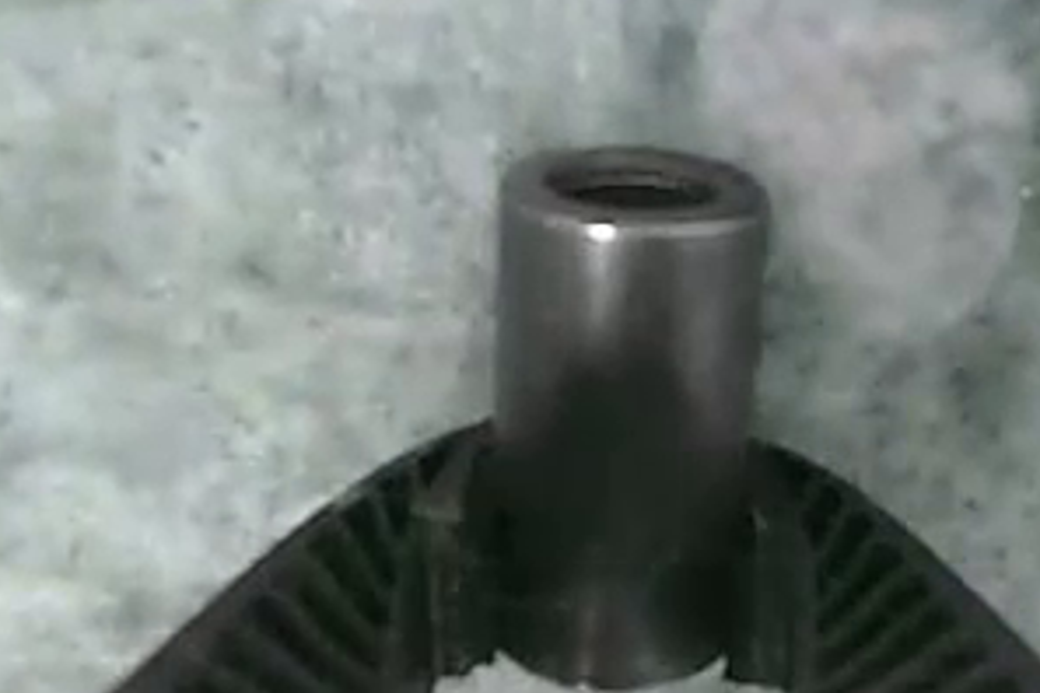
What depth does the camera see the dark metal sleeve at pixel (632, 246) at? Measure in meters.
Estimated at 0.107m.
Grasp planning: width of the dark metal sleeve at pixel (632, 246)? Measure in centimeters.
1.8cm or so.
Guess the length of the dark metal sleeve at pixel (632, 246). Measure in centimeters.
4.1cm.
